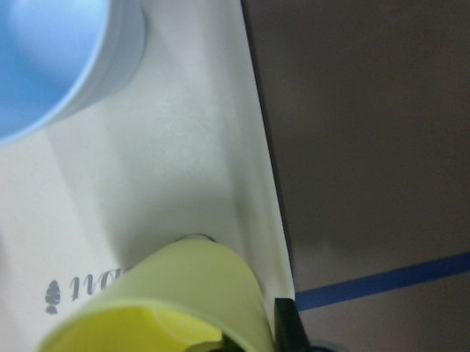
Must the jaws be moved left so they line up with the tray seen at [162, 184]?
Yes

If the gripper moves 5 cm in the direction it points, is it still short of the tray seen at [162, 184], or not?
No

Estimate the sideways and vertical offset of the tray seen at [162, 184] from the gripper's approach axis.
4.2 cm left; 5.1 cm up

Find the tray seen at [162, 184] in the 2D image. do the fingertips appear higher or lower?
Lower

